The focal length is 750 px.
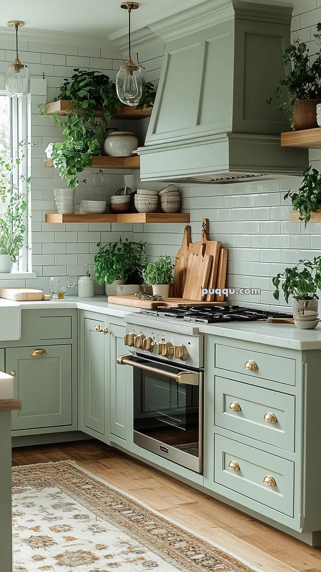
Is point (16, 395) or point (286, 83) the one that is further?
point (16, 395)

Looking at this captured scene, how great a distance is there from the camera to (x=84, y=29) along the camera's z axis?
534 centimetres

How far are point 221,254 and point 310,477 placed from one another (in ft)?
6.14

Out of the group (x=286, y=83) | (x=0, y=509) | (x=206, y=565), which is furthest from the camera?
(x=286, y=83)

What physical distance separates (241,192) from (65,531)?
2.24m

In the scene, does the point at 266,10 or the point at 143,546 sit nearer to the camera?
the point at 143,546

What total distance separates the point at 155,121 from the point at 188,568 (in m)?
2.70

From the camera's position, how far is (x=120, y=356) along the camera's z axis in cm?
446

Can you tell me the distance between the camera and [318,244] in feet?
12.9

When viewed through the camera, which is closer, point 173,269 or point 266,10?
point 266,10

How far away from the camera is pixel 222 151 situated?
154 inches

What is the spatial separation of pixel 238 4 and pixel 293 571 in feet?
9.33

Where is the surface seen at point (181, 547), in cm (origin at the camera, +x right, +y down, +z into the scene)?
(9, 116, 330)

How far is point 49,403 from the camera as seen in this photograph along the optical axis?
16.4ft

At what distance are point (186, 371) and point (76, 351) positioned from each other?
1423 mm

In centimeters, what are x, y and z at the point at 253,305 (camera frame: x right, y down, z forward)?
(56, 12, 452)

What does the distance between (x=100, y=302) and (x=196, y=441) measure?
1.51m

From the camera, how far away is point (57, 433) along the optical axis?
518 cm

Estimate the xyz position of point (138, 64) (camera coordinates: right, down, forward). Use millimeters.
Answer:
(-164, -1668, 5602)

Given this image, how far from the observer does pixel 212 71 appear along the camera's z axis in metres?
4.15

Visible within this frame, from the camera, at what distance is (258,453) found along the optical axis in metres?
3.43

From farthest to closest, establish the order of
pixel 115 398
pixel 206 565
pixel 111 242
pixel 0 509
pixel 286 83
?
pixel 111 242 > pixel 115 398 > pixel 286 83 > pixel 206 565 > pixel 0 509

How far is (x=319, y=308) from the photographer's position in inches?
155
